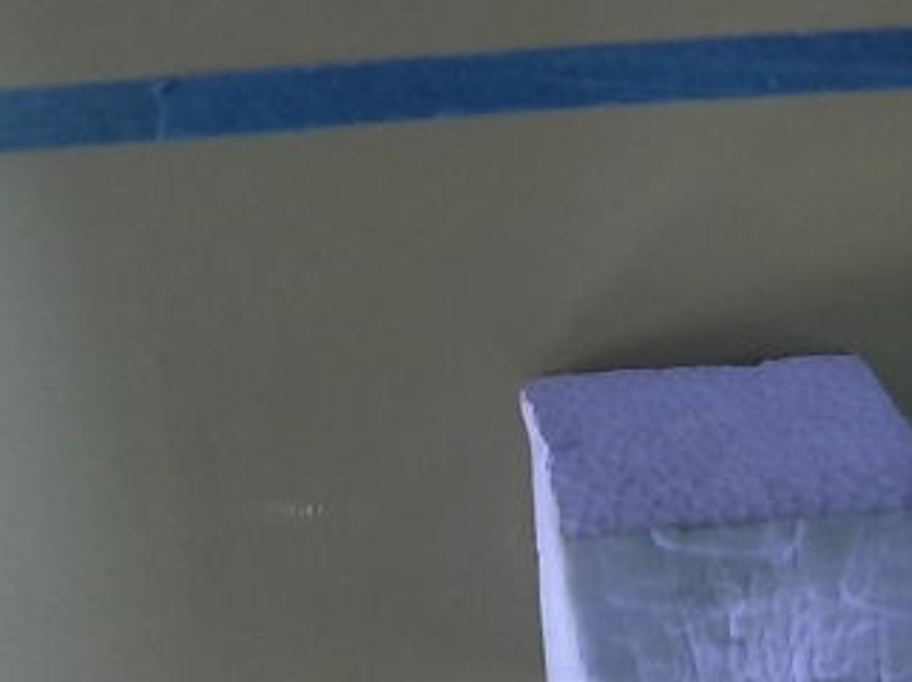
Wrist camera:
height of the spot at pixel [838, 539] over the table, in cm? roughly 6.0cm
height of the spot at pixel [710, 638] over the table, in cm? roughly 6.1cm
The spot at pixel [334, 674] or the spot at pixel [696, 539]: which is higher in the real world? the spot at pixel [696, 539]
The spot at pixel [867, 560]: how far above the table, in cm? roughly 6.0cm
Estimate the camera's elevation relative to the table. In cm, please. roughly 21.6cm
